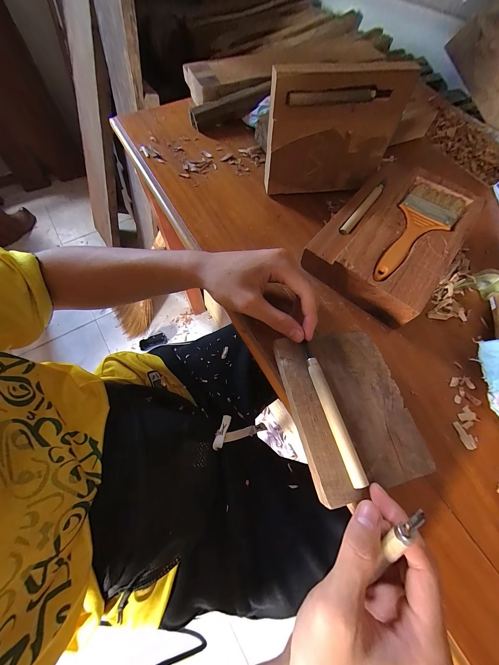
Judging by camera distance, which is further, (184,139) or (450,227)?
(184,139)

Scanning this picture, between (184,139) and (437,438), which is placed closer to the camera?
(437,438)

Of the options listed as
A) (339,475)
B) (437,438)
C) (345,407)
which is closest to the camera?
(339,475)

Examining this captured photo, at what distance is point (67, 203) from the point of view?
4.257ft

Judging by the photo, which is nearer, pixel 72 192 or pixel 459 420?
pixel 459 420

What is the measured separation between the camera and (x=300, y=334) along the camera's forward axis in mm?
229

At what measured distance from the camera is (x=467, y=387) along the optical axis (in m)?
0.262

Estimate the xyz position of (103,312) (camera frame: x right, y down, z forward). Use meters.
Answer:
(-0.644, -0.088, 1.046)

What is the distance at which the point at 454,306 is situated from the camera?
0.973 feet

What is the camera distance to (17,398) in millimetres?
233

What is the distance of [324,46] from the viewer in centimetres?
77.4

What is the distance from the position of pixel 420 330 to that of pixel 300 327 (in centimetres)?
16.9

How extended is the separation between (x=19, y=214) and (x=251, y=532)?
171.0cm

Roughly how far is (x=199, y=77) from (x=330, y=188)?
0.334m

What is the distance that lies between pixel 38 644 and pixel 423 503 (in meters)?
0.328

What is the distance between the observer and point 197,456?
1.041 ft

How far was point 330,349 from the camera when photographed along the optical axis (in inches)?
9.27

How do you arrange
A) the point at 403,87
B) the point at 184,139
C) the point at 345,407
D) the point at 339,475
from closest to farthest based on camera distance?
the point at 339,475 < the point at 345,407 < the point at 403,87 < the point at 184,139

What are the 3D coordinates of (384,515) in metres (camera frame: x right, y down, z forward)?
(0.095, 0.128, 0.166)

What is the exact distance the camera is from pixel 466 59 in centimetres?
60.3

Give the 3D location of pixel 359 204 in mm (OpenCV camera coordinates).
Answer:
(147, -171, 316)

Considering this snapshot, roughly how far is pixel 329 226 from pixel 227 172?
207 millimetres

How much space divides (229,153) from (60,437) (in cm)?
47.3
